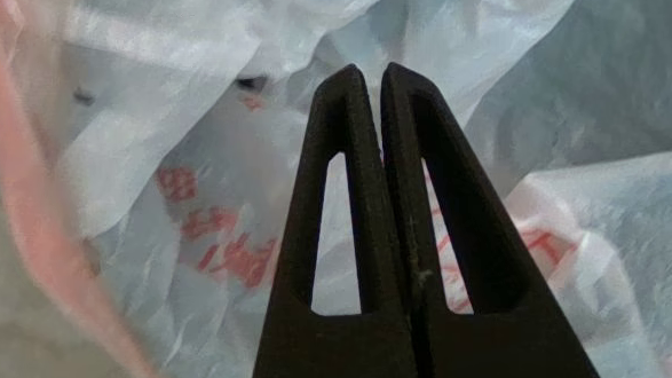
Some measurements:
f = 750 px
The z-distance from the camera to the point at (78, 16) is 0.174 m.
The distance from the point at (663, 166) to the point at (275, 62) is 0.153 m.
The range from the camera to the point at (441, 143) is 0.102 m.
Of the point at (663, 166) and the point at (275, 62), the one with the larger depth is the point at (663, 166).
